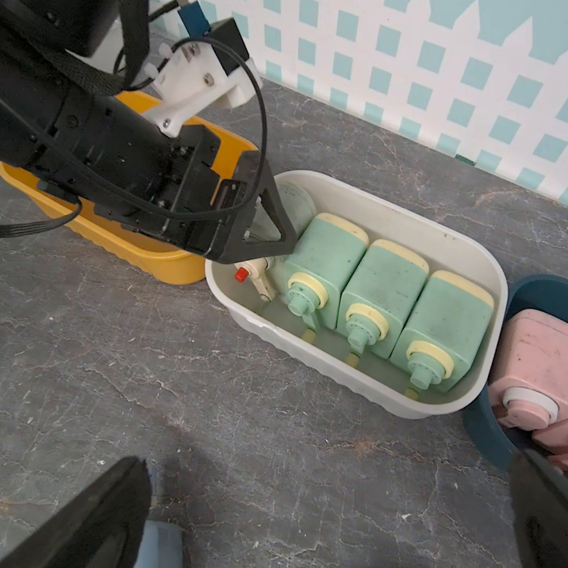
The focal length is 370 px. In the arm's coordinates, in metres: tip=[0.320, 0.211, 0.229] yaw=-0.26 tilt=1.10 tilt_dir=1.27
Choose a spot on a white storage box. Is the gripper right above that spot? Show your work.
White storage box: at (448, 249)
Going straight down, the gripper lands at: (303, 536)
Offset right in the image ≈ 0.129 m
Offset up in the image ≈ 0.218 m
Image right, in the arm's axes = (cos(yaw), sin(yaw)) = (cos(-0.26), sin(-0.26)) = (0.966, -0.257)
Image up, in the arm's axes = (-sin(yaw), cos(yaw)) = (0.257, 0.966)
Move = offset right × image right + offset up × image up = 0.129 × (0.966, -0.257) + 0.218 × (0.257, 0.966) = (0.181, 0.177) m
New position = tip + move = (0.320, 0.211) + (0.181, 0.177) = (0.501, 0.388) m
Length of the move = √(0.181² + 0.177²) = 0.253 m
Lined up (within 0.02 m)? 0.253 ≥ 0.02, so no
